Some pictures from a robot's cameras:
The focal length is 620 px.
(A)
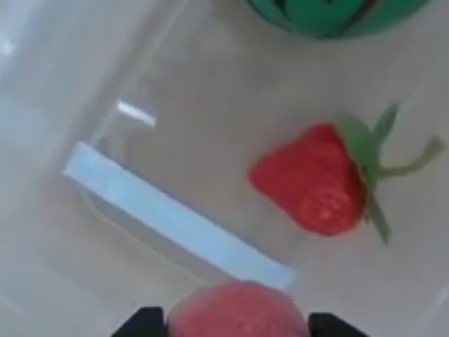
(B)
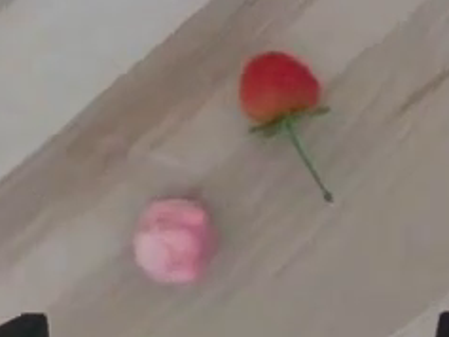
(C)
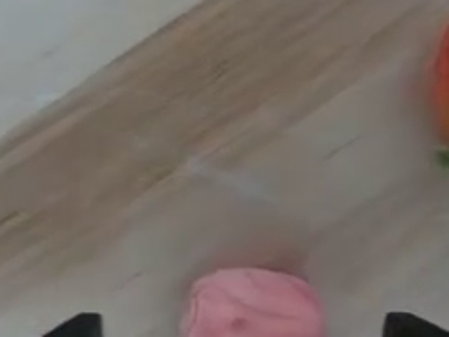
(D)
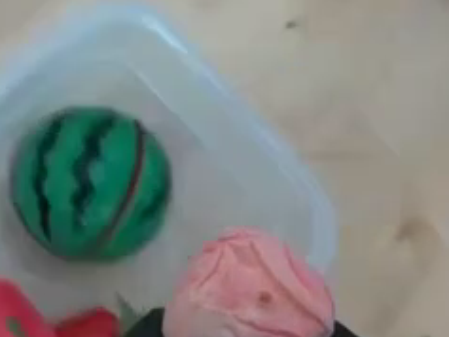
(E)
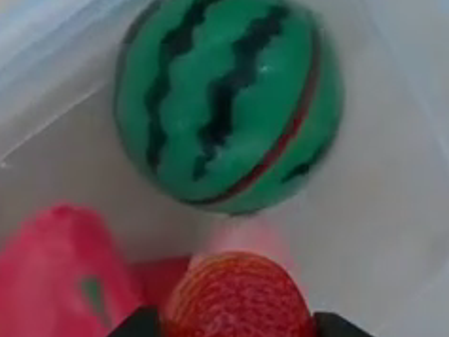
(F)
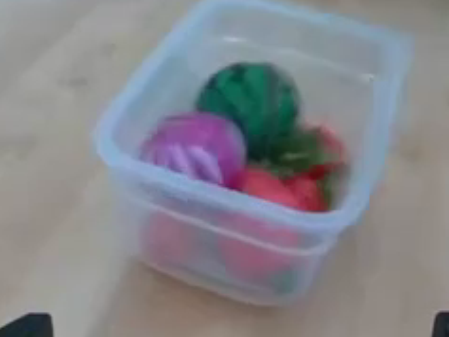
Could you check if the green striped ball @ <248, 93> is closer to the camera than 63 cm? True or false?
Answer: True.
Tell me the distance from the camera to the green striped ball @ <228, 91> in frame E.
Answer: Around 14.2 cm.
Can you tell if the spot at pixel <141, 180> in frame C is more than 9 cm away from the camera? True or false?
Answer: True.
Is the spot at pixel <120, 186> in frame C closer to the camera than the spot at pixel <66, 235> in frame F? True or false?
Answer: True.
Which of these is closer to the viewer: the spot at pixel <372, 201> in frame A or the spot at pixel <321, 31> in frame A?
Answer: The spot at pixel <321, 31> in frame A.
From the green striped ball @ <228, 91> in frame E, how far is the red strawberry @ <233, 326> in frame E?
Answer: Around 6.3 cm.
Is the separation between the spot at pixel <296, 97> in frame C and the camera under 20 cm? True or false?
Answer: True.
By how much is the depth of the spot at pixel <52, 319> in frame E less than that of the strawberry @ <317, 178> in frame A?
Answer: 2.9 cm.
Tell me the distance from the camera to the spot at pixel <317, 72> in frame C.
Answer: Around 10.8 cm.
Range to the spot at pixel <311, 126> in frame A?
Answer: Around 20.0 cm.
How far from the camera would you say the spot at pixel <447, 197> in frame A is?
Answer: Around 20.7 cm.
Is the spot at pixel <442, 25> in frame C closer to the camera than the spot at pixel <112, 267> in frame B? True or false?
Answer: True.
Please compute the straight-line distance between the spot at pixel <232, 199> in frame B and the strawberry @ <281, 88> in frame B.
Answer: Around 4.5 cm.
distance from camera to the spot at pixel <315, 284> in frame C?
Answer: Around 11.8 cm.
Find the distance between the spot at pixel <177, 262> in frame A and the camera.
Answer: Around 20.2 cm.
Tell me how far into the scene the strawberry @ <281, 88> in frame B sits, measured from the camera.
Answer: Around 20.3 cm.
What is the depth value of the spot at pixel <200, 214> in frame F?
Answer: Around 26.5 cm.
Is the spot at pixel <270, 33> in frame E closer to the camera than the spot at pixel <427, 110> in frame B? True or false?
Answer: True.
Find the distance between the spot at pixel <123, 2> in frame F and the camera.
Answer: Around 53.1 cm.
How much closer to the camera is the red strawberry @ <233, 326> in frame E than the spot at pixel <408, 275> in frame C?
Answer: 2.3 cm.
